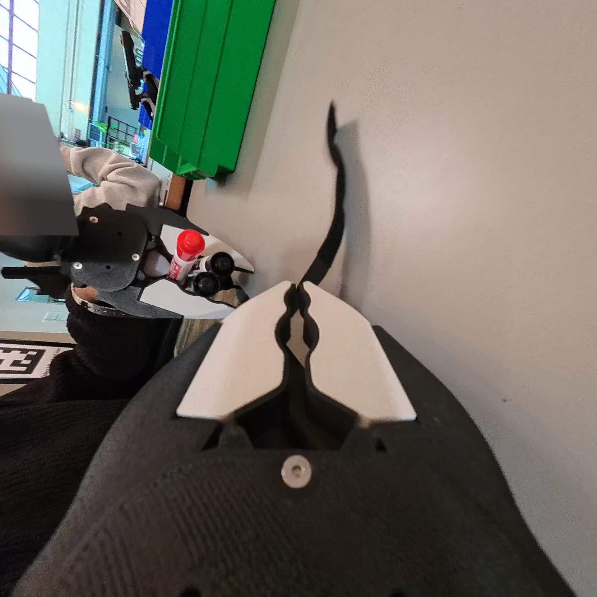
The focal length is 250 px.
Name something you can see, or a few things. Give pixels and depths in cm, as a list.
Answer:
- green bin (206, 84): 30.8 cm
- black strap (339, 210): 17.0 cm

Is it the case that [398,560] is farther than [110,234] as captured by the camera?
No

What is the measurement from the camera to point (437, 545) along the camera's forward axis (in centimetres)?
4.2

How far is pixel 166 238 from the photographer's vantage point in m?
0.232

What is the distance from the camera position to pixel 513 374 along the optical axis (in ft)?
0.291

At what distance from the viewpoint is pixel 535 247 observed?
0.088 m

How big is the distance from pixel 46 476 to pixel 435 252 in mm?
363

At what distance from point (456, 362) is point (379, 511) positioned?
7.8 centimetres

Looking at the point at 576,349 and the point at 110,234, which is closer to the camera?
the point at 576,349

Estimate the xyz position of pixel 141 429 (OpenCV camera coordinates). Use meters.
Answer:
(-0.038, 0.032, 0.061)

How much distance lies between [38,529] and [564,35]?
1.379 ft

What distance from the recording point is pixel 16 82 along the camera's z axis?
4.221 meters

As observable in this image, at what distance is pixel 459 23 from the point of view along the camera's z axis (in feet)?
0.399

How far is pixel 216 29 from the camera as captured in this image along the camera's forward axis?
0.967 feet

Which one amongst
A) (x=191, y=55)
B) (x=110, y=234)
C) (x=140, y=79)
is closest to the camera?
(x=110, y=234)

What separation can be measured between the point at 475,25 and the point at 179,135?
12.28 inches

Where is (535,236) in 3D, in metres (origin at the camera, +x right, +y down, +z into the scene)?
(0.084, -0.022, 0.089)

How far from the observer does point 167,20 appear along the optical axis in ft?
1.772
